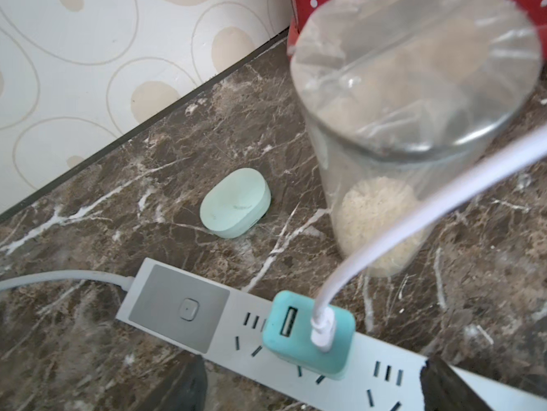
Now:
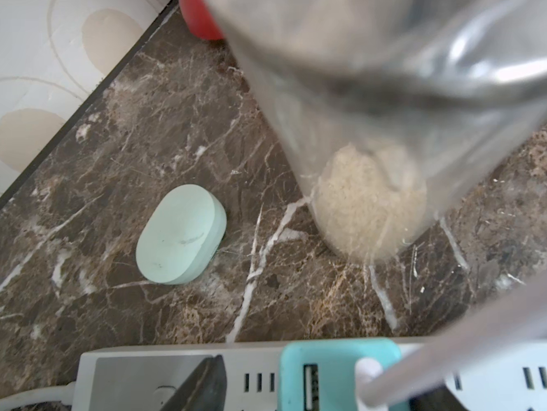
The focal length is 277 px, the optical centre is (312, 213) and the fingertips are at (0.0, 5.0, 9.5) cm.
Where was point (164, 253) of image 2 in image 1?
[220, 210]
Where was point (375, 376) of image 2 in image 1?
[328, 319]
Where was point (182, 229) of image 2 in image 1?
[237, 198]
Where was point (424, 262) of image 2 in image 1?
[410, 290]
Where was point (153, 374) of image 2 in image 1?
[187, 288]
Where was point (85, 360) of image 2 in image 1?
[146, 262]
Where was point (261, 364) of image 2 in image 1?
[261, 310]
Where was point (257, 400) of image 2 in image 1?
[250, 333]
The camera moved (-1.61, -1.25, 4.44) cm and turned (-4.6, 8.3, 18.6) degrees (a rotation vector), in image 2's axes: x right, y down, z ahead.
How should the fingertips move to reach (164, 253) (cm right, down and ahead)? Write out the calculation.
In image 1: (220, 210)
Lens distortion: small, but non-square pixels can throw off triangulation
Estimated depth ≈ 16.3 cm
Right of the camera ≈ -8.7 cm
Down from the camera ≈ 2.2 cm
Offset = (right, down, depth) - fingertips = (-8.7, 2.2, 16.3) - (0.0, 5.0, 9.5) = (-8.7, -2.8, 6.8) cm
Between the fingers? no
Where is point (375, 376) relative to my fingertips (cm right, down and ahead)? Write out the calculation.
In image 1: (328, 319)
Lens distortion: small
With the camera's turn undone = (328, 319) rotated by (4.6, -8.3, -18.6) degrees = (317, 290)
Parallax in y = 290 - 376 = -86 px
Pixels from centre = 290 - 213 = 77 px
Depth = (focal length × move down - pixels from centre × move ahead) / parallax = (277 × (-1.25) - 77 × 4.44) / (-86) = (-346.25 - 341.88) / (-86) = -688.13 / (-86) = 8.0 cm
Right of the camera ≈ 1.8 cm
Down from the camera ≈ 4.4 cm
Offset = (right, down, depth) - fingertips = (1.8, 4.4, 8.0) - (0.0, 5.0, 9.5) = (1.8, -0.6, -1.5) cm
Between the fingers? maybe
